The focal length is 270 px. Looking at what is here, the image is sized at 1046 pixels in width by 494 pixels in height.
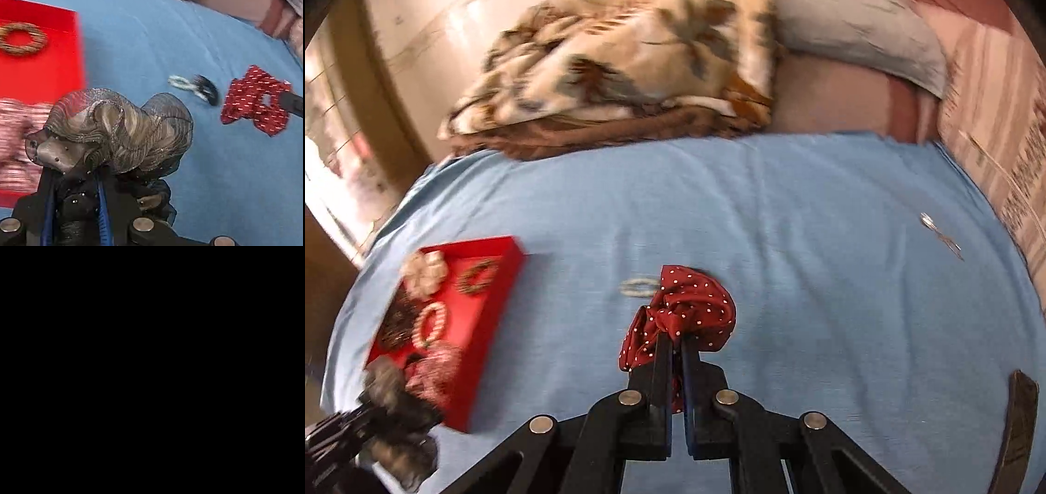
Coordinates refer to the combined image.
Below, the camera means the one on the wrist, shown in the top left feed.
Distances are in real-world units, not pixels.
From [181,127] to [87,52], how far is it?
22.5 centimetres

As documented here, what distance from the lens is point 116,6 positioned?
1.374 feet

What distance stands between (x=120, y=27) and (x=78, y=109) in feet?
0.996

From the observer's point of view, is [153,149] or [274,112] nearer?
[153,149]

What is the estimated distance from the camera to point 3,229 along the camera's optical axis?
6.9 centimetres

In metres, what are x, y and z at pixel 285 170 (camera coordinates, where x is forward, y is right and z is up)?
(0.392, 0.224, -0.078)

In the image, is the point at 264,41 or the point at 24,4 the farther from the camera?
the point at 264,41

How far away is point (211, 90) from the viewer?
0.399 m

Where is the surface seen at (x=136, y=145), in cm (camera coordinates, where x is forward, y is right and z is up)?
(11.4, -0.6, -1.0)

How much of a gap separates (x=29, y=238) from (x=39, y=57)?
24.0cm

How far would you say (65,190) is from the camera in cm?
9.6

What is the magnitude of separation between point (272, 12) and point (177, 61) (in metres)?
0.547

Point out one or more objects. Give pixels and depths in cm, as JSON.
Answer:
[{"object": "grey scrunchie", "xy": [114, 131], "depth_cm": 11.0}]

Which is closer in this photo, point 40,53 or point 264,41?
point 40,53

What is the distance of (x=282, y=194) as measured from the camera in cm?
35.5

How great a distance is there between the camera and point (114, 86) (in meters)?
0.304

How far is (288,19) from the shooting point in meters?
0.769

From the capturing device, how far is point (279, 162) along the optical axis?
1.294 feet
